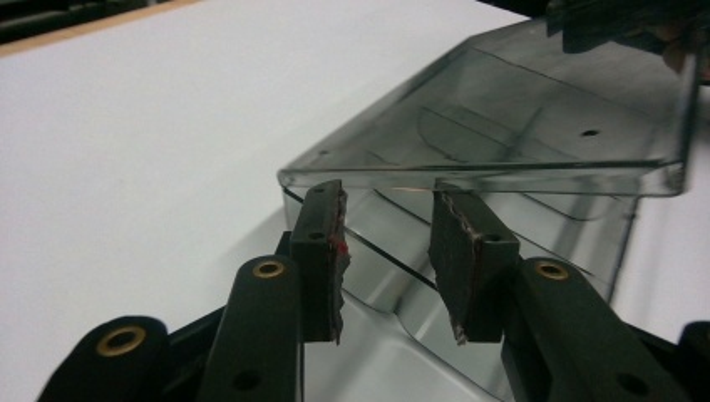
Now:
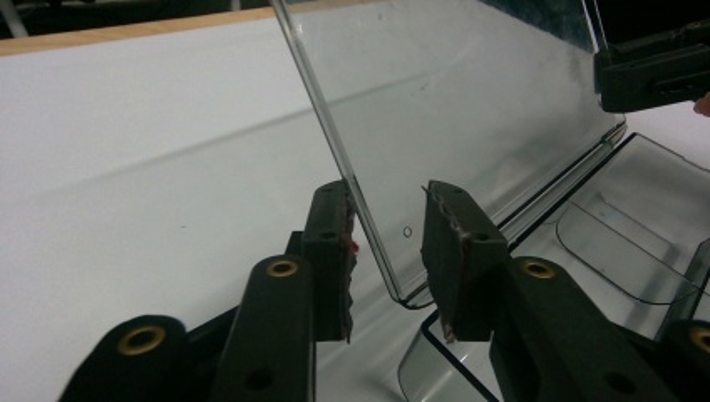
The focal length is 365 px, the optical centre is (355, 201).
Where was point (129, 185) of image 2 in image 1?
[70, 160]
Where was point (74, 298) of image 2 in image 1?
[42, 242]
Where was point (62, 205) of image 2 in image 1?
[15, 183]
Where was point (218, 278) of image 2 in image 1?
[156, 211]
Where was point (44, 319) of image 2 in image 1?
[21, 258]
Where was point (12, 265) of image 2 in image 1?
out of view
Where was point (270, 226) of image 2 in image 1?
[193, 170]
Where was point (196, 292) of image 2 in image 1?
[140, 222]
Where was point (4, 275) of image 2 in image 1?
out of view
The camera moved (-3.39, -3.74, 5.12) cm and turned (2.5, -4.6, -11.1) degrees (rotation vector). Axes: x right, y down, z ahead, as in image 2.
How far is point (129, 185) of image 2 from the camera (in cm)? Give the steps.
In image 1: (70, 160)
Lens distortion: small
With the camera's turn undone = (70, 160) rotated by (-2.5, 4.6, 11.1) degrees = (127, 130)
Parallax in y = 130 − 185 = -55 px
Pixels from centre = 130 − 201 = -71 px
Depth = (focal length × move down − pixels from centre × move ahead) / parallax = (365 × (-3.74) − (-71) × 5.12) / (-55) = (-1365.1 − (-363.52)) / (-55) = -1001.58 / (-55) = 18.2 cm
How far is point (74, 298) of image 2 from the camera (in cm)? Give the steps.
In image 1: (42, 242)
Lens distortion: small
With the camera's turn undone = (42, 242) rotated by (-2.5, 4.6, 11.1) degrees = (86, 200)
Parallax in y = 200 − 298 = -98 px
Pixels from centre = 200 − 201 = -1 px
Depth = (focal length × move down − pixels from centre × move ahead) / parallax = (365 × (-3.74) − (-1) × 5.12) / (-98) = (-1365.1 − (-5.12)) / (-98) = -1359.98 / (-98) = 13.9 cm
